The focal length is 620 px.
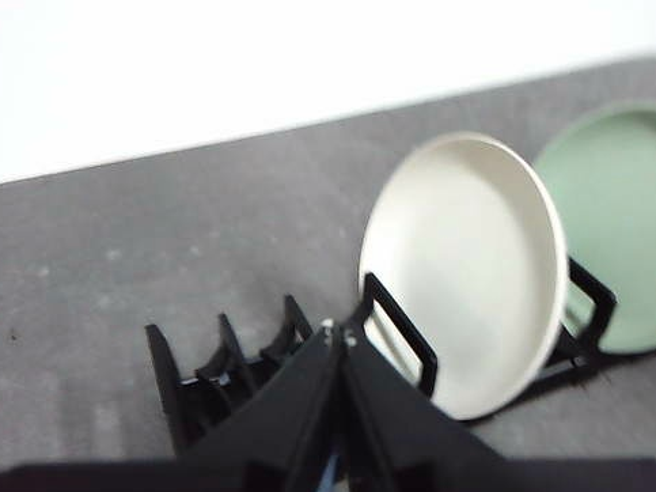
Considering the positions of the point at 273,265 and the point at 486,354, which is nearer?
the point at 486,354

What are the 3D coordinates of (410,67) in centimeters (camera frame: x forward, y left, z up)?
(88.4, -12.1, 26.0)

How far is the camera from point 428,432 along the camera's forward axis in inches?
3.39

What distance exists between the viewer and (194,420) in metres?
0.441

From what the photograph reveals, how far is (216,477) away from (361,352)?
0.196ft

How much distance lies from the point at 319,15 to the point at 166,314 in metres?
0.438

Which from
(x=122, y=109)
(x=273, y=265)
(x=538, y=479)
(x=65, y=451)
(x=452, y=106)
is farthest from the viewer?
(x=452, y=106)

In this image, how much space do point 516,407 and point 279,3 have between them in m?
0.541

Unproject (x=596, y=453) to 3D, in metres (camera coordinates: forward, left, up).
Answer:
(0.446, -0.191, -0.147)

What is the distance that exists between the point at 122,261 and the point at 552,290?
16.65 inches

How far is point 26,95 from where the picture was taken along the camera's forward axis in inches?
27.53

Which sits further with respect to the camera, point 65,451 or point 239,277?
point 239,277

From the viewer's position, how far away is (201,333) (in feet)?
1.785

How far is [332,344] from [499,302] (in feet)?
1.068

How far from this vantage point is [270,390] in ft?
0.327

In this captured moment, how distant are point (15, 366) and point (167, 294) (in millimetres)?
136

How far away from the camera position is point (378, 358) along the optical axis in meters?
0.112

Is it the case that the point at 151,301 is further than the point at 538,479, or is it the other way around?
the point at 151,301

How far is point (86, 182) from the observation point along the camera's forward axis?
29.36 inches

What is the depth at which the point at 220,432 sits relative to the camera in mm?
87

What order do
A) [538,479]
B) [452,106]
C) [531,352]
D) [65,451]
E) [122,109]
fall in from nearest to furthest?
[538,479]
[531,352]
[65,451]
[122,109]
[452,106]

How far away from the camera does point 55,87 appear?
70.6cm

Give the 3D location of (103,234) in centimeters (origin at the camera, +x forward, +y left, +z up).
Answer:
(66.2, 23.8, 1.3)
